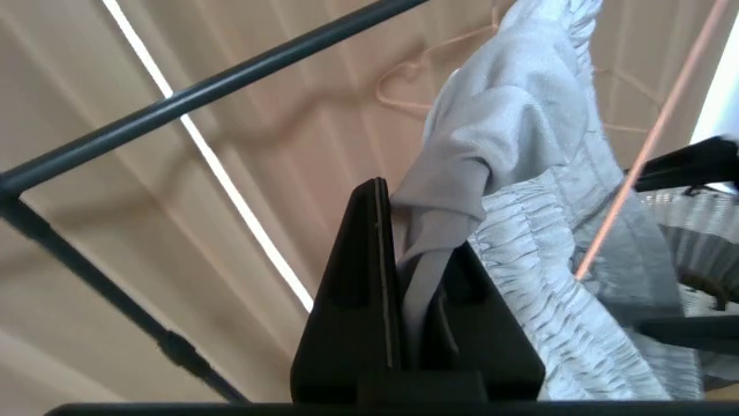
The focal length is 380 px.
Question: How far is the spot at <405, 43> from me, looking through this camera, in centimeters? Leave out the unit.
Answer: 65.8

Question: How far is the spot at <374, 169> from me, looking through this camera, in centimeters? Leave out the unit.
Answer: 77.6

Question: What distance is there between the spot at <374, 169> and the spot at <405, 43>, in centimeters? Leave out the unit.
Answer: 24.5

